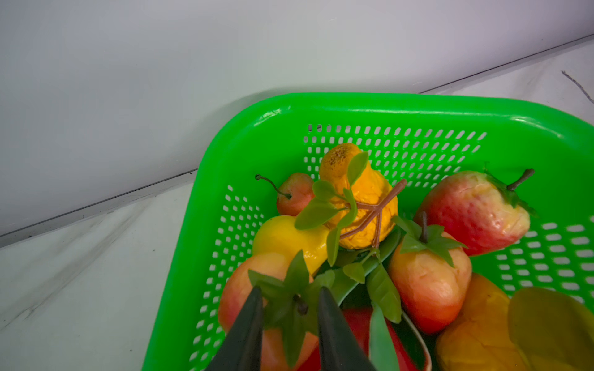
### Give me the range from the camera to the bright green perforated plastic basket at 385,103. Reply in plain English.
Around 14.7 cm.

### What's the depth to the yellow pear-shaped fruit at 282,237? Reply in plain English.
The camera is 14.9 cm from the yellow pear-shaped fruit at 282,237.

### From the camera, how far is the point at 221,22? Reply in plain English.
Around 14.2 cm.

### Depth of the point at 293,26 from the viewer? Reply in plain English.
Roughly 15.8 cm from the viewpoint.

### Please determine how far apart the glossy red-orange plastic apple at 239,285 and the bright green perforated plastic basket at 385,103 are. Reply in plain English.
About 14.5 cm, straight-line.

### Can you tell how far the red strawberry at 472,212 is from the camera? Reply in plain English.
That's 14.8 cm.

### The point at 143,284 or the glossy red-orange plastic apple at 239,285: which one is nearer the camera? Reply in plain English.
Closer: the glossy red-orange plastic apple at 239,285

